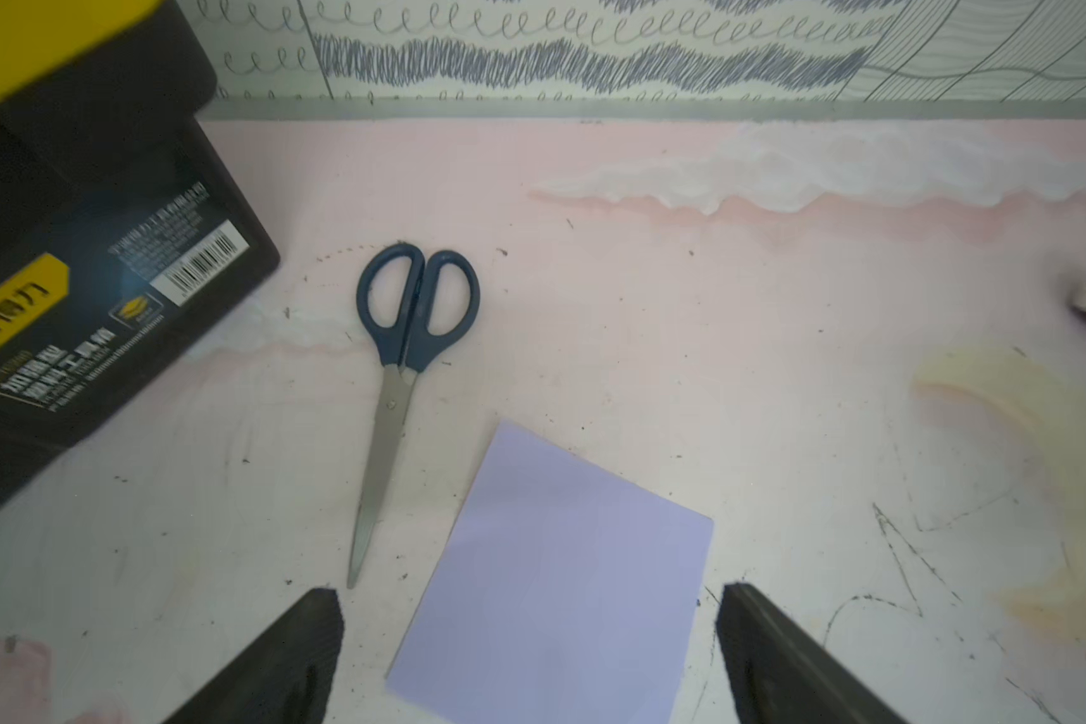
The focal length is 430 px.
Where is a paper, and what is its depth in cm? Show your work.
Position in the image: (548, 636)
Endpoints: (441, 558), (683, 665)
Apparent size = sqrt((683 - 441)**2 + (665 - 558)**2) = 265 px
Real size ~ 12.0 cm
Depth = focal length * real size / apparent size = 430 * 12.0 / 265 = 19.5 cm
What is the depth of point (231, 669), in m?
0.071
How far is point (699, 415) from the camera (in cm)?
23.7
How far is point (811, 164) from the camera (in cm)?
31.3
